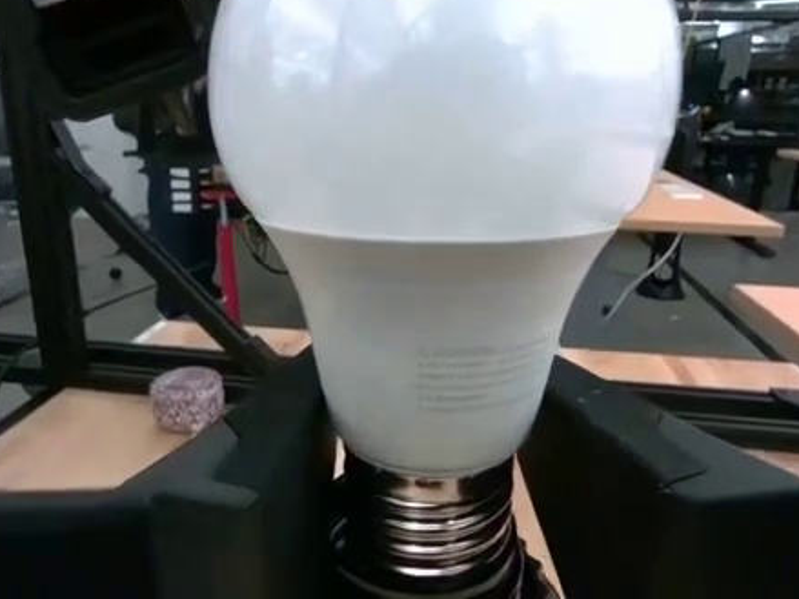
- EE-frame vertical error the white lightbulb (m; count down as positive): -0.052
